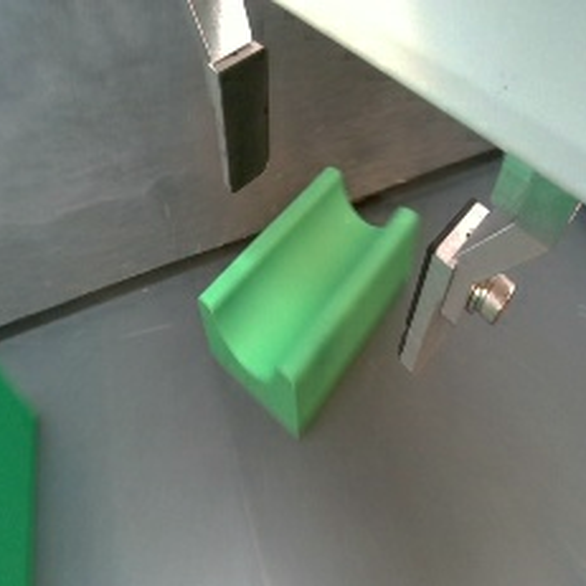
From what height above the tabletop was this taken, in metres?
It's 0.166 metres up.
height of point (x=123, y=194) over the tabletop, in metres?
It's 0.035 metres up.
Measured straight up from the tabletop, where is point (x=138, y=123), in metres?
Its height is 0.055 metres.
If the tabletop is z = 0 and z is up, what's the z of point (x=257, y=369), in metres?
It's 0.018 metres up.
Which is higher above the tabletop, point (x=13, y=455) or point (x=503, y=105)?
Point (x=503, y=105) is higher.
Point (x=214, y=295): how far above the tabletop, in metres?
Its height is 0.035 metres.
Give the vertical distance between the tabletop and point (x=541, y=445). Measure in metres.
It's 0.000 metres up.
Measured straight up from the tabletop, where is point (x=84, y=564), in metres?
Its height is 0.000 metres.
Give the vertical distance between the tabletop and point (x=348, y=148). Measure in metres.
Its height is 0.027 metres.
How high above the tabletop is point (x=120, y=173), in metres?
It's 0.041 metres up.
